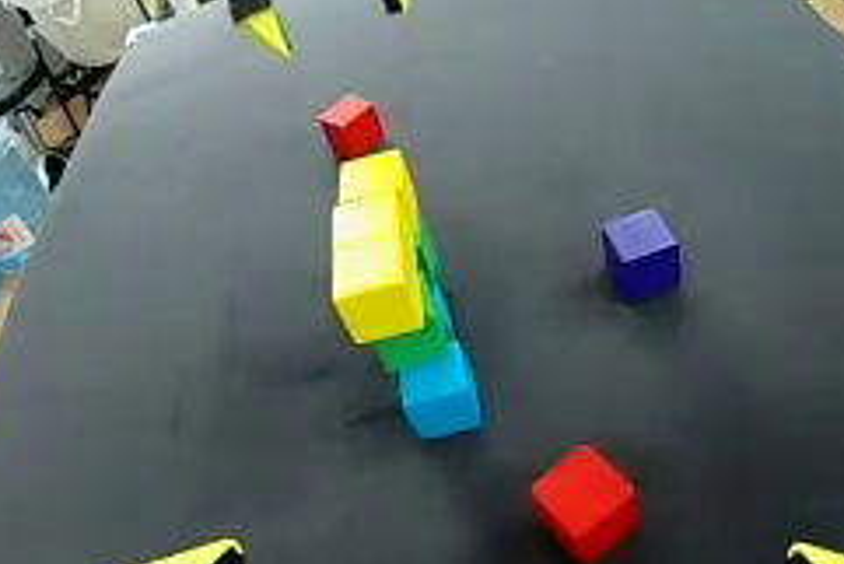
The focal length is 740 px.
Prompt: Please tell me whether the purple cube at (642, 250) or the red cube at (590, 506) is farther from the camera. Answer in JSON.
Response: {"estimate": "purple cube"}

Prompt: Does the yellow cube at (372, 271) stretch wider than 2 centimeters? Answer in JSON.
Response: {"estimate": true}

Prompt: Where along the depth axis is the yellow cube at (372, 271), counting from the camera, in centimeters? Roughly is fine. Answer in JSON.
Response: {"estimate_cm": 29}

